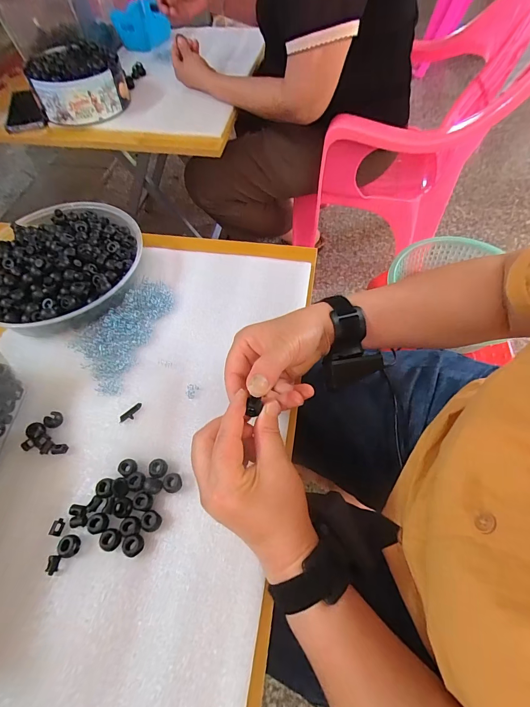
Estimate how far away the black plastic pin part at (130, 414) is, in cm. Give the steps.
Opposite edges: (119, 422), (142, 404)
Physical size: about 3.1 cm
Apparent size = sqrt((142 - 119)^2 + (422 - 404)^2) = 29 px
Focal length: about 350 px
Depth = focal length * physical size / apparent size = 350 * 3.1 / 29 = 37.4 cm
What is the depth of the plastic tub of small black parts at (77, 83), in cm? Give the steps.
Opposite edges: (28, 83), (127, 83)
Physical size: about 20.5 cm
Apparent size = 127 - 28 = 99 px
Depth = focal length * physical size / apparent size = 350 * 20.5 / 99 = 72.5 cm
